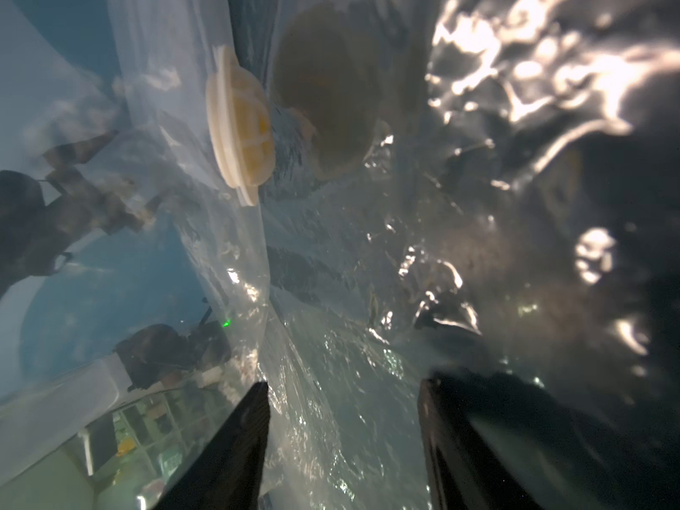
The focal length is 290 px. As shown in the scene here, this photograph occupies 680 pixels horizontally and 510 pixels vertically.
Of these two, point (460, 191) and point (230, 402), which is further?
point (230, 402)

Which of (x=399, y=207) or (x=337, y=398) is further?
(x=337, y=398)

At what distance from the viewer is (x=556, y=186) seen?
1.98 inches

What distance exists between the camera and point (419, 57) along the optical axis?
0.062 m

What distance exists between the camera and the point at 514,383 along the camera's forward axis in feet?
0.224

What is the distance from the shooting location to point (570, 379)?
0.191 ft

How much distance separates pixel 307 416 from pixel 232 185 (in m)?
0.171

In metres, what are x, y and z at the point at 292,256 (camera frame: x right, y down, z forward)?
(-0.027, 0.000, 0.158)

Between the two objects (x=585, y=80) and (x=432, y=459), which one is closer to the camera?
(x=585, y=80)

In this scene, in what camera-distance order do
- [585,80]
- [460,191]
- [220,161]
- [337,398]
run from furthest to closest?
[337,398] → [220,161] → [460,191] → [585,80]

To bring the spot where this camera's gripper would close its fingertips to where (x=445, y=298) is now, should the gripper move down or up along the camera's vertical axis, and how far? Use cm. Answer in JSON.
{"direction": "up", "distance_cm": 3.6}

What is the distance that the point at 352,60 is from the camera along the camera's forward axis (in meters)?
0.078

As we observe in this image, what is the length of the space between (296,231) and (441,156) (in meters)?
0.092

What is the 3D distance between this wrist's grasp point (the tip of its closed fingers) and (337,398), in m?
0.064

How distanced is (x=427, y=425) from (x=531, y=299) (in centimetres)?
4.5

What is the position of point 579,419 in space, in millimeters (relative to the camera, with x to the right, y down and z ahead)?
(48, 31, 59)

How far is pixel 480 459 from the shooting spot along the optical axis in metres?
0.065

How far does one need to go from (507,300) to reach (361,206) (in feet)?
0.166

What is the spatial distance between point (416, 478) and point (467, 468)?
0.062 meters

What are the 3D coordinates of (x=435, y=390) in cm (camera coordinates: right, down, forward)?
(2.8, 3.7, 8.6)

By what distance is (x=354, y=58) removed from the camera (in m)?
0.077

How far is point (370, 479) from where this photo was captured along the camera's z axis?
0.149 meters

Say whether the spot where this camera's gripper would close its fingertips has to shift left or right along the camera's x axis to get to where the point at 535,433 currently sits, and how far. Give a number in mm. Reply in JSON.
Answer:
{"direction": "right", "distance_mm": 45}

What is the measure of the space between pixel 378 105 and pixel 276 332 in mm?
182

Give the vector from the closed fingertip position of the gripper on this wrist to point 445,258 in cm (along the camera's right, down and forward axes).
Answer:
(2.8, -4.6, -2.3)

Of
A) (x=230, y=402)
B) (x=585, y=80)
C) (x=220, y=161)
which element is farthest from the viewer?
(x=230, y=402)

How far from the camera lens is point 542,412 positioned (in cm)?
6.5
